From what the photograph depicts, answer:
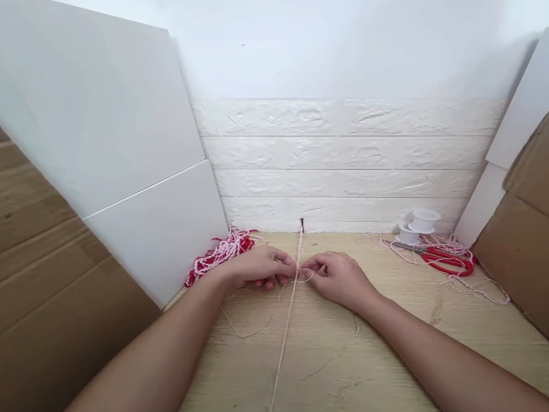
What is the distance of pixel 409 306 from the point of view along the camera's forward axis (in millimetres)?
372

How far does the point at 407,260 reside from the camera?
1.527 ft

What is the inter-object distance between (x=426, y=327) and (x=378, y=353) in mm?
78

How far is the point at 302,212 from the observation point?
56.0 centimetres

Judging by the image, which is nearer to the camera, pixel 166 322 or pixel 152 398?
pixel 152 398

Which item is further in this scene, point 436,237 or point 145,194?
point 436,237

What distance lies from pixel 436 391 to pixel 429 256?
0.946ft

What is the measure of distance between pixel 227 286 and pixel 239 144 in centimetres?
30.4

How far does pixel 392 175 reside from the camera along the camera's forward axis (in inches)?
18.56

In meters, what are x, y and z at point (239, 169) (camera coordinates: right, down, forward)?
(-0.062, -0.090, 0.515)

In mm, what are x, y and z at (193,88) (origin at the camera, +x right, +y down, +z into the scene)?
(-119, -233, 435)

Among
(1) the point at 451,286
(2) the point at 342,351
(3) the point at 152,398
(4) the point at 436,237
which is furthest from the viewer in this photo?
(4) the point at 436,237

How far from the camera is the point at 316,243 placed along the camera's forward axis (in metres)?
0.544

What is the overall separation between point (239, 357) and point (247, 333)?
0.122 ft

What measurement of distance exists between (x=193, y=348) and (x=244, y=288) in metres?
0.137

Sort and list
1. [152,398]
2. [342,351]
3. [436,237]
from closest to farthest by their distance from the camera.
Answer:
[152,398]
[342,351]
[436,237]

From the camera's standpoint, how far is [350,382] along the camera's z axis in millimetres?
286

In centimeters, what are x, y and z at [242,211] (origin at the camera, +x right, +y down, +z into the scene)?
(-6.5, 1.5, 58.2)

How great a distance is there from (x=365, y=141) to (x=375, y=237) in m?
0.263

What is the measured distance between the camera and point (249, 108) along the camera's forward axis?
0.431 m

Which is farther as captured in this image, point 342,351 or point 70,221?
point 342,351

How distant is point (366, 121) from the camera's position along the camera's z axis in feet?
1.362

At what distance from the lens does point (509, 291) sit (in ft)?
1.179
